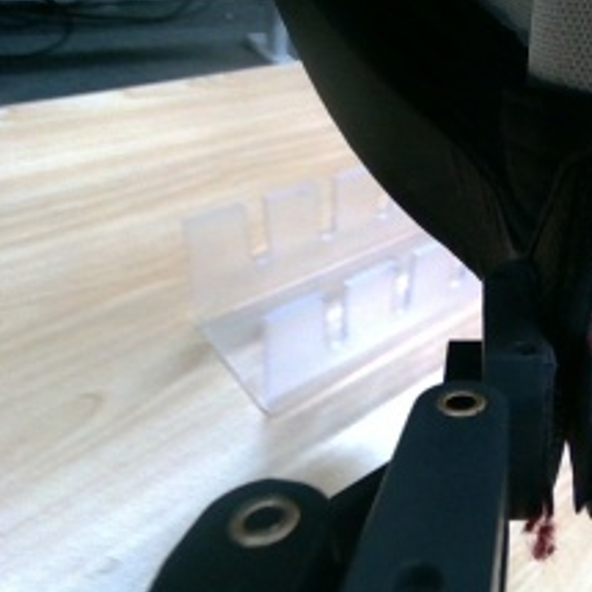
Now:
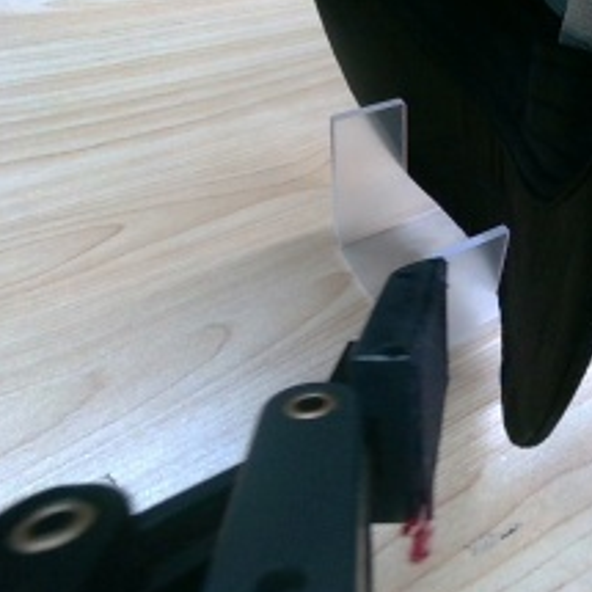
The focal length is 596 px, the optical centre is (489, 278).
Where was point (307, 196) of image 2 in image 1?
[169, 284]
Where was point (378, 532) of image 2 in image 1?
hidden
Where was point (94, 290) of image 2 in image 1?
out of view
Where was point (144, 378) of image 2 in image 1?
[22, 444]
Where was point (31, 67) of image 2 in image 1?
out of view
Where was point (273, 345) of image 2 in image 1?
[141, 406]
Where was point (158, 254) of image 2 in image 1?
[32, 341]
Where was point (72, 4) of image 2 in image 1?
out of view
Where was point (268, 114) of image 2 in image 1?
[133, 218]
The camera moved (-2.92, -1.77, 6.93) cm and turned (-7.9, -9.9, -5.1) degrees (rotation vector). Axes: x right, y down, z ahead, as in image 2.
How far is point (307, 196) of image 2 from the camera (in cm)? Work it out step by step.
In image 1: (169, 284)
Lens distortion: small
Without the rotation = (169, 284) rotated by (7.9, 9.9, 5.1) degrees = (293, 181)
Disparity in y = 181 - 196 = -15 px
Pixels from centre = 181 - 278 = -97 px
Depth = (focal length * move down - pixels from centre * move ahead) / disparity = (596 * (-1.77) - (-97) * 6.93) / (-15) = (-1054.92 - (-672.21)) / (-15) = -382.71 / (-15) = 25.5 cm
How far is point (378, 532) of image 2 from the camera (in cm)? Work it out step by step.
In image 1: hidden, so can't triangulate
Estimated depth: about 18.6 cm
